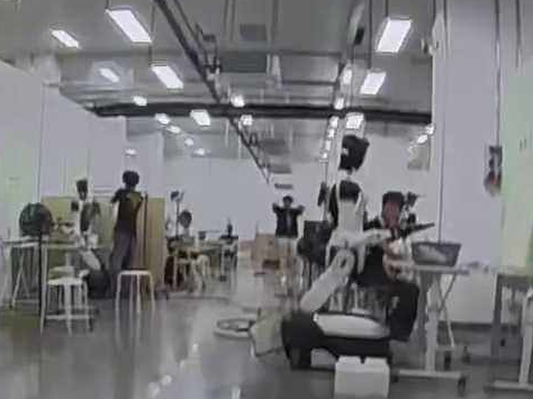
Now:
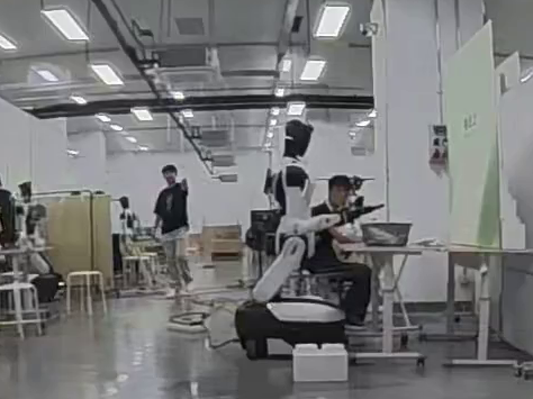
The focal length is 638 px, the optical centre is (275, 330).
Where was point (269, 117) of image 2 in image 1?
[327, 128]
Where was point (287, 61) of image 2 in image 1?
[347, 72]
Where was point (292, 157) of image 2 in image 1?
[347, 171]
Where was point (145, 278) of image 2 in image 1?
[195, 281]
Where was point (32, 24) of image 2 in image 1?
[96, 23]
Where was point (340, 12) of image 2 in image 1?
[402, 27]
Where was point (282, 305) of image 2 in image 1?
[329, 317]
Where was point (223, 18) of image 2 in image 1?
[285, 27]
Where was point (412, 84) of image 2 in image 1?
[469, 103]
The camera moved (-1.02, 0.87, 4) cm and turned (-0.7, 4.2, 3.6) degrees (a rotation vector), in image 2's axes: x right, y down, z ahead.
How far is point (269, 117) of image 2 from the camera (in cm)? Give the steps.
Same point in image 1: (327, 128)
Lens distortion: too large to triangulate
Depth ≈ 703.3 cm
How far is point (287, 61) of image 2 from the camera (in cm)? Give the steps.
Same point in image 1: (347, 72)
Lens distortion: too large to triangulate
Depth ≈ 707.1 cm
